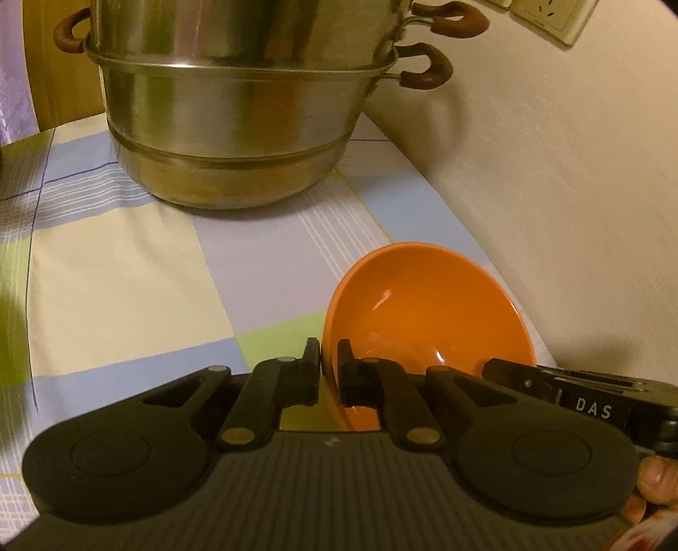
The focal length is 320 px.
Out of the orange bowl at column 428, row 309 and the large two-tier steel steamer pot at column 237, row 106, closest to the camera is the large two-tier steel steamer pot.
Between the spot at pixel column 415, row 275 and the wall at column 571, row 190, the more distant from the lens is the wall at column 571, row 190.
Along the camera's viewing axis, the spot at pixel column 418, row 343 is 22.3 cm out.
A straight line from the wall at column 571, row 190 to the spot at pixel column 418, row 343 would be 22.9 cm long.
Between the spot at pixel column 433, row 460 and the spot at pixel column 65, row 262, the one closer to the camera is the spot at pixel column 433, row 460.
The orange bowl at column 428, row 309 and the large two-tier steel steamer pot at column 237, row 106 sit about 19.3 cm from each other.
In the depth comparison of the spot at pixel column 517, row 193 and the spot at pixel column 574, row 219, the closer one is the spot at pixel column 574, row 219.
